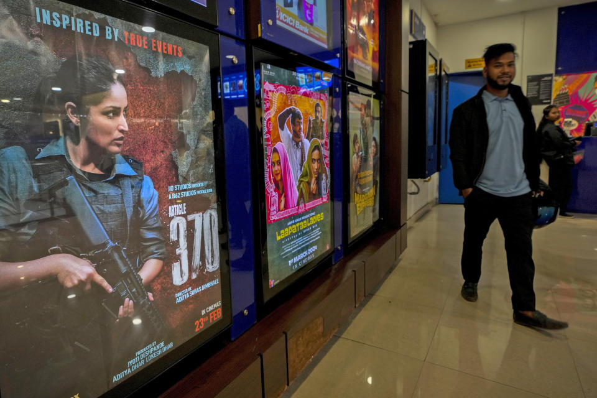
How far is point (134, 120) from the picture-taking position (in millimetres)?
909

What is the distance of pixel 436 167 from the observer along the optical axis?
13.6 ft

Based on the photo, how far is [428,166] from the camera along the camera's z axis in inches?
143

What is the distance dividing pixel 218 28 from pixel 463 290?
2.23 meters

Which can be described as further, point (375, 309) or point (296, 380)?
point (375, 309)

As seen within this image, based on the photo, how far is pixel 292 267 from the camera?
66.6 inches

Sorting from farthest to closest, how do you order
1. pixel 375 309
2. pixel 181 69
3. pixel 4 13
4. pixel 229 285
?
pixel 375 309 > pixel 229 285 > pixel 181 69 > pixel 4 13

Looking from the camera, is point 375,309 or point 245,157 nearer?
point 245,157

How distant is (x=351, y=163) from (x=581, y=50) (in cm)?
542

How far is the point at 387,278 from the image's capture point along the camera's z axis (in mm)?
2783

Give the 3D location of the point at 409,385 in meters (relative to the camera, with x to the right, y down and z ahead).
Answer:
(0.49, 0.82, 1.54)

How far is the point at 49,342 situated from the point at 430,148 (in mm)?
3618

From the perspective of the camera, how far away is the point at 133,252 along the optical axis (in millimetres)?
917

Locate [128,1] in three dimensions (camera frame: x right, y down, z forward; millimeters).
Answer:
(-427, -496, 883)

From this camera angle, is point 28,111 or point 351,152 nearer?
point 28,111

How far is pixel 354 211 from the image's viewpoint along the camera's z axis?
2.40 meters

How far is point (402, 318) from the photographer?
2.14 meters

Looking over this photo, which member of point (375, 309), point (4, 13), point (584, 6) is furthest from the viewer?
point (584, 6)

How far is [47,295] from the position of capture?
736mm

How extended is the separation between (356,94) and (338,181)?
644 mm

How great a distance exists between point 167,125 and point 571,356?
2.09 m

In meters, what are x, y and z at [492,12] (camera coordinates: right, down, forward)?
(3.10, -2.98, 5.62)

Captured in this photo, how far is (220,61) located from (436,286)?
7.29 feet
